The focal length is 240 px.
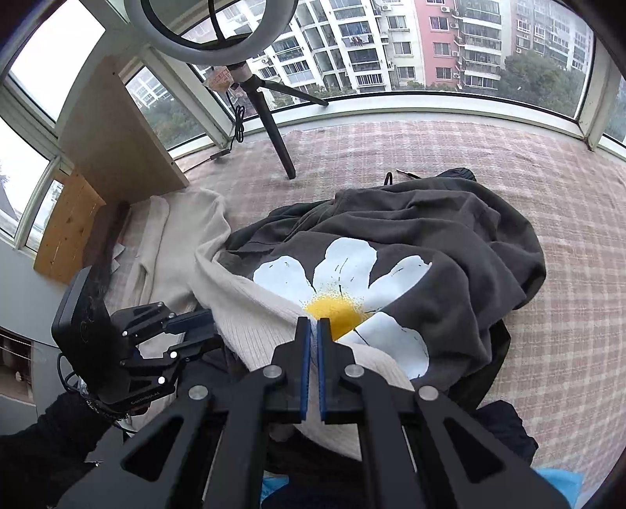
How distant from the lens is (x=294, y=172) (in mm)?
413

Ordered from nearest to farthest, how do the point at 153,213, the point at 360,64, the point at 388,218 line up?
the point at 388,218 < the point at 360,64 < the point at 153,213

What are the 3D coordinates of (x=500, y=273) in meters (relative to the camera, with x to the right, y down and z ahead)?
(0.144, 0.011, 0.145)

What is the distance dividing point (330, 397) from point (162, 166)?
0.62m

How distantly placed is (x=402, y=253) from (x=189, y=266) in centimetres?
38.7

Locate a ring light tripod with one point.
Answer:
[274, 129]

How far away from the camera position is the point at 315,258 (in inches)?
9.35

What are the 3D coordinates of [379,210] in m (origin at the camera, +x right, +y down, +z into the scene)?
(0.071, -0.053, 0.253)

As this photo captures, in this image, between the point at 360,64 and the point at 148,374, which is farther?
the point at 360,64

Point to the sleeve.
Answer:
(250,313)

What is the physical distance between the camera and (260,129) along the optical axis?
0.50 metres

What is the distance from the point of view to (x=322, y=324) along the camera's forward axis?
112 mm

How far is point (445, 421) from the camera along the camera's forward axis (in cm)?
5.0

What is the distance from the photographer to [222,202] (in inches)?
17.79

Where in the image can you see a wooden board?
(114, 132)

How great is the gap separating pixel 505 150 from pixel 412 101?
20.7 cm

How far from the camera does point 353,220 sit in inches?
9.75

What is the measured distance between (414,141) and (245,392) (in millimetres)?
434

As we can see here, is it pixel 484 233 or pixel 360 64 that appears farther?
pixel 360 64

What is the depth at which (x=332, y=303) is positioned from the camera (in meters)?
0.20
